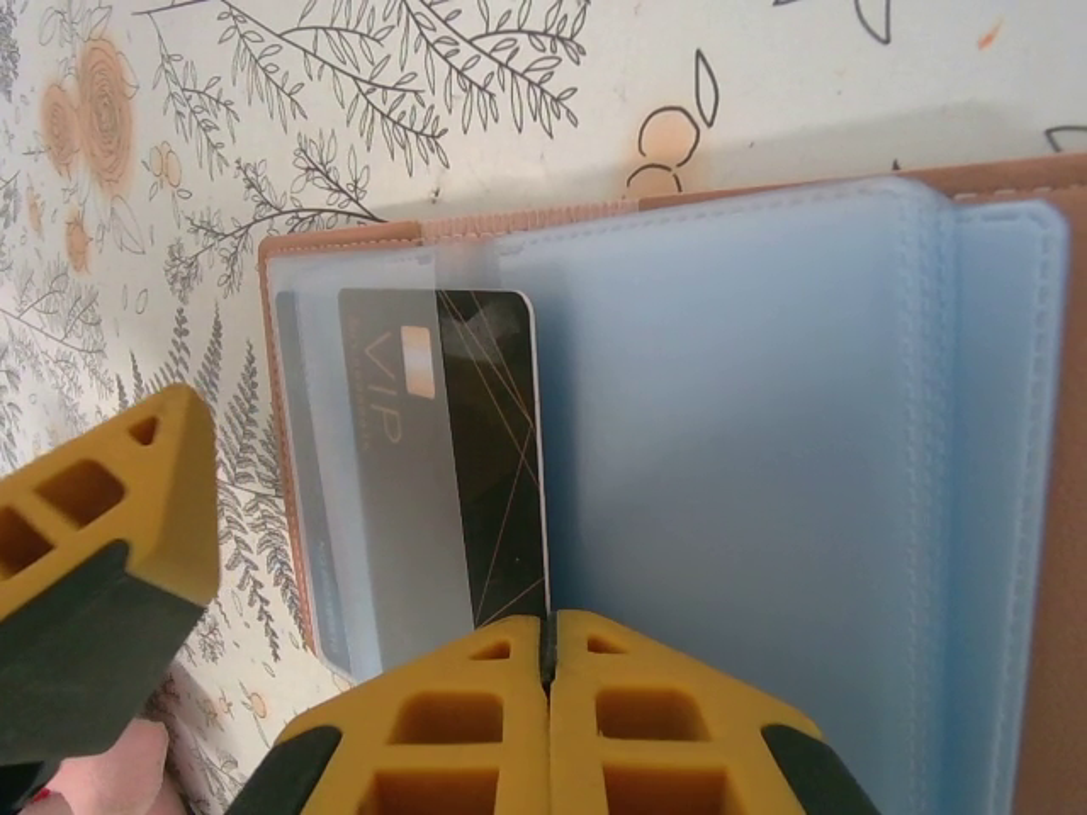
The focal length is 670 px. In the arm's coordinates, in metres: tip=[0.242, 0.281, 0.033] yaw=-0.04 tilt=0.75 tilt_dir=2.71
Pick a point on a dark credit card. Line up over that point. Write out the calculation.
Dark credit card: at (501, 459)
Spot straight below the gripper: (597, 619)
Error right in the picture ~ -0.013 m
Error up in the picture ~ 0.025 m
Picture right, in the arm's axes = (cos(yaw), sin(yaw)) = (cos(-0.04), sin(-0.04)) = (0.999, -0.040)
Picture up, in the arm's axes = (-sin(yaw), cos(yaw)) = (0.040, 0.999)
Move = error right * picture right + error up * picture up = -0.013 * (0.999, -0.040) + 0.025 * (0.040, 0.999) = (-0.012, 0.025) m
Goal = tip + move = (0.242, 0.281) + (-0.012, 0.025) = (0.230, 0.306) m
Distance to move = sqrt((-0.012)**2 + 0.025**2) = 0.028 m
Lined up before the move (within 0.02 m)? 0.028 >= 0.02, so no
